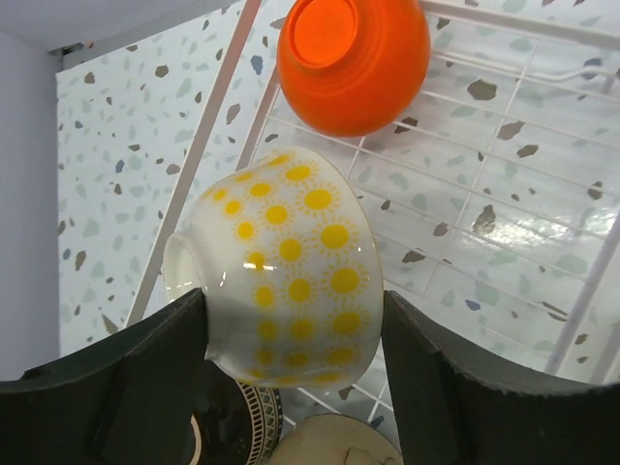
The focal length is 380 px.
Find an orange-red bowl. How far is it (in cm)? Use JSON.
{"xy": [354, 60], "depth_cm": 22.5}
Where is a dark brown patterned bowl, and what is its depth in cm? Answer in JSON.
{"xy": [237, 426], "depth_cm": 25.4}
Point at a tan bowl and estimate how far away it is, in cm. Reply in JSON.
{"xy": [334, 448], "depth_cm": 23.5}
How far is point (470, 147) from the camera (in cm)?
29.1
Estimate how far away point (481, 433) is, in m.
0.060
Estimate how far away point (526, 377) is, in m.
0.068
